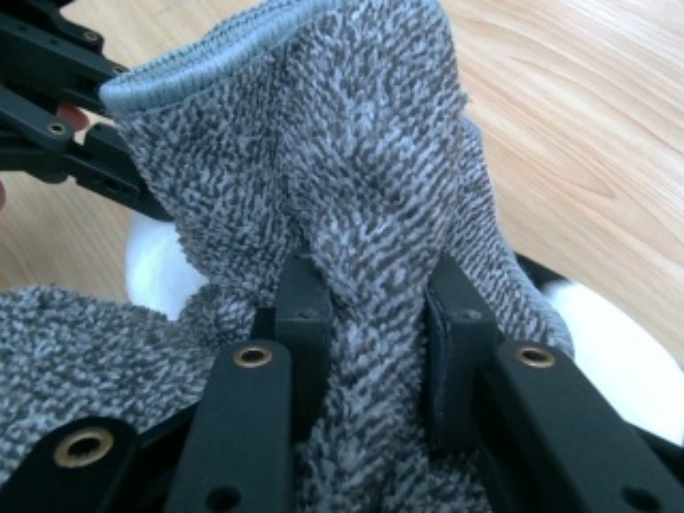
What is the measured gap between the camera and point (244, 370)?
2.67 inches

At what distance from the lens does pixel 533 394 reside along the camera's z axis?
6.3 centimetres

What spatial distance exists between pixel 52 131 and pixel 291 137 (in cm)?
9.4

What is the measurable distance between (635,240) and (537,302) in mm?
166

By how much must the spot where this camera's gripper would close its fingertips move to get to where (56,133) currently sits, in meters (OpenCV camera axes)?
(-0.093, -0.044, 0.026)

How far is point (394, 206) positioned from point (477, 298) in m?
0.02

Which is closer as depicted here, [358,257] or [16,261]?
[358,257]

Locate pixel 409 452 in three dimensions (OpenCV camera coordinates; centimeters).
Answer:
(1.2, 3.4, 8.2)

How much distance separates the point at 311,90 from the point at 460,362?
2.23 inches

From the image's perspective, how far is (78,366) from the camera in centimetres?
8.6

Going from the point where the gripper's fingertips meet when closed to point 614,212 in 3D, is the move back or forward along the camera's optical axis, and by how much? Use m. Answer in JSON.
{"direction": "forward", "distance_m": 0.131}

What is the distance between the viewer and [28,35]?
0.16 m

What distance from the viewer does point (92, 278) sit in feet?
0.83

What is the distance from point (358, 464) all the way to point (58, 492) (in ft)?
0.14

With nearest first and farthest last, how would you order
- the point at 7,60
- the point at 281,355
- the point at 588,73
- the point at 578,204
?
the point at 281,355 → the point at 7,60 → the point at 578,204 → the point at 588,73

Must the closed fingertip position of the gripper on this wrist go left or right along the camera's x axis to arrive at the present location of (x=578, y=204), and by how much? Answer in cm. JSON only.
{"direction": "right", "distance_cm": 11.9}

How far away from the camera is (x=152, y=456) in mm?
62

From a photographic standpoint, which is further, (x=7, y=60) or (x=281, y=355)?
(x=7, y=60)

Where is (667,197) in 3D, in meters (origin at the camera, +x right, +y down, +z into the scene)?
(0.169, -0.031, 0.245)

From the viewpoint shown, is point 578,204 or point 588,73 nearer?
point 578,204

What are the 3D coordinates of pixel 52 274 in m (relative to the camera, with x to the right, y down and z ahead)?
(-0.163, 0.010, 0.255)

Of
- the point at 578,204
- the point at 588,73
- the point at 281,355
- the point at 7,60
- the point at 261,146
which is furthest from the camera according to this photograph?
the point at 588,73

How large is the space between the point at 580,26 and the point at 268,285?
1.022ft

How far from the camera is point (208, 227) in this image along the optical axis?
0.10m

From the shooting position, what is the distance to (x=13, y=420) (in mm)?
77

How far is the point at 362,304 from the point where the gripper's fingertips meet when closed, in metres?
0.03

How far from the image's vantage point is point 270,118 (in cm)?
9.1
